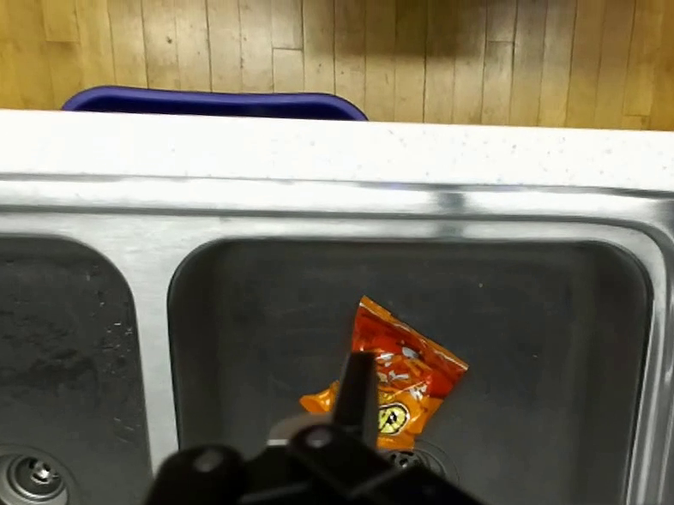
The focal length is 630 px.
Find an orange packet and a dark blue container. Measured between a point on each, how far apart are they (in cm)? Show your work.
Orange packet: at (419, 369), depth ≈ 59.9 cm
Dark blue container: at (123, 99), depth ≈ 71.0 cm
Difference across the image ≈ 44.7 cm
Depth difference = 71.0 - 59.9 = 11.1 cm
Distance = sqrt(difference across the image^2 + depth difference^2) = sqrt(44.7^2 + 11.1^2) = 46.1 cm
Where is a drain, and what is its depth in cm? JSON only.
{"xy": [20, 495], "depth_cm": 62.9}
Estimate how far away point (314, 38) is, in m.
1.208
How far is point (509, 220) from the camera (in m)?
0.444
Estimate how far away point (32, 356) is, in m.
0.577
